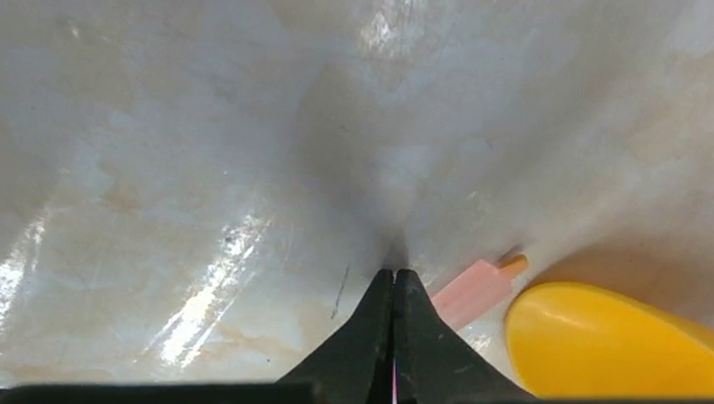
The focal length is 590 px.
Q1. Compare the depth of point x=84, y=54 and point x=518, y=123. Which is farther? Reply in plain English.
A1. I'd go with point x=518, y=123.

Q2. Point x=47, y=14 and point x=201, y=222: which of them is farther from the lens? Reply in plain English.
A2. Probably point x=201, y=222.

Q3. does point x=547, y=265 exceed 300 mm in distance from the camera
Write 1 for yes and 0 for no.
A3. 0

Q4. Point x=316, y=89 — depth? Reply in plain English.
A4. Looks like 110 mm.

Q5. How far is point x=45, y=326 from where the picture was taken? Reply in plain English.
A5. I'd say 137 mm.

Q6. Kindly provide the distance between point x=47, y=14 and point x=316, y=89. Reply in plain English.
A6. My estimate is 44 mm.

